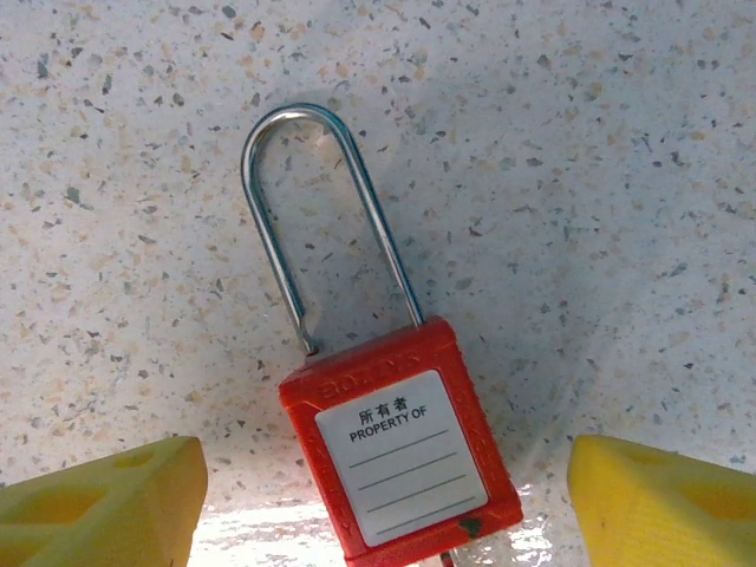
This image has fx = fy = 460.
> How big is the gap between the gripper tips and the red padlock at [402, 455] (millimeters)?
The red padlock at [402, 455] is 4 millimeters away.
